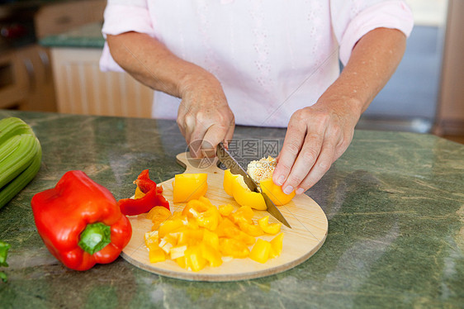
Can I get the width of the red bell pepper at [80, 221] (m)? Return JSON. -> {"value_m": 0.093}
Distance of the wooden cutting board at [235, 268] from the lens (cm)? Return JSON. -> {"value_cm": 65.4}
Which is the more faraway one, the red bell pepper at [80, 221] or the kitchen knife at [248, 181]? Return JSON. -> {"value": "kitchen knife"}
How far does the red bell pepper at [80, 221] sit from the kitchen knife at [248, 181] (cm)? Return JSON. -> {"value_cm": 20.3}
